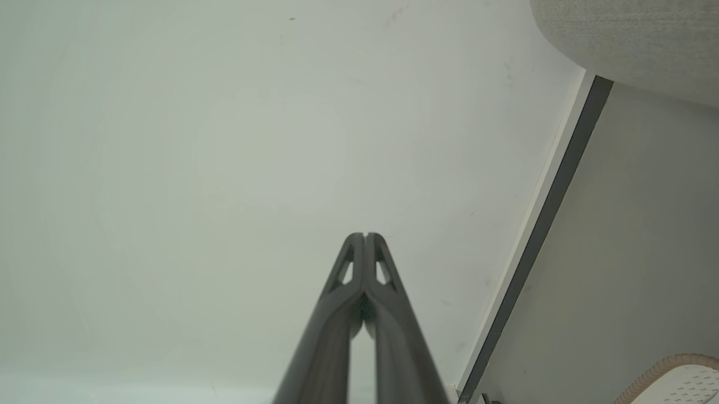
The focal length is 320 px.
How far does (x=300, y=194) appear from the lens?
66.9cm

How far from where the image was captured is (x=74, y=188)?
2.095 feet

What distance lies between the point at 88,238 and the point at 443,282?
82.0 centimetres

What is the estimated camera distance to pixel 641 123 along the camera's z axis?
20.48 inches

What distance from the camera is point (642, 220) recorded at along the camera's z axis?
501mm

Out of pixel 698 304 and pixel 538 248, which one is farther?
pixel 538 248

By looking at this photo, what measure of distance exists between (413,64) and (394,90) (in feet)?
0.171

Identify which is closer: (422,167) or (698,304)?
(698,304)

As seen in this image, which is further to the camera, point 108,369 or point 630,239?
point 108,369

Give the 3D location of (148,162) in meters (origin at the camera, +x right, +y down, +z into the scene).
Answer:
(-0.408, -0.075, 0.626)

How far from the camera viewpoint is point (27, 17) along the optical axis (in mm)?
501

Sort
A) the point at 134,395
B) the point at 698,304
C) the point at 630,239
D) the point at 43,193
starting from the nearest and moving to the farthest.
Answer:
the point at 698,304 → the point at 630,239 → the point at 43,193 → the point at 134,395

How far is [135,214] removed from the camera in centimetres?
67.4

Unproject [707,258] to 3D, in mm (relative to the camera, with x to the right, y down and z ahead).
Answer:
(474, 76, 394)

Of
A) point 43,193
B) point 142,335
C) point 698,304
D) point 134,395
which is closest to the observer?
point 698,304

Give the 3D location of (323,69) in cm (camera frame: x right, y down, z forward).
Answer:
(-6.2, -22.6, 55.9)

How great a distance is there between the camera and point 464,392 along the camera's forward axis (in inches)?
39.01

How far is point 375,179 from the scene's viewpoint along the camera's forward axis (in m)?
0.656

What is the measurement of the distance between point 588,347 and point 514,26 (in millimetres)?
609

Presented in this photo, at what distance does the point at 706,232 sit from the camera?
1.312 ft

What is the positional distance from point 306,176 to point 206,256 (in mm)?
312

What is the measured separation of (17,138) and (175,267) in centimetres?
37.4

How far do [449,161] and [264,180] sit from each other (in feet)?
1.232
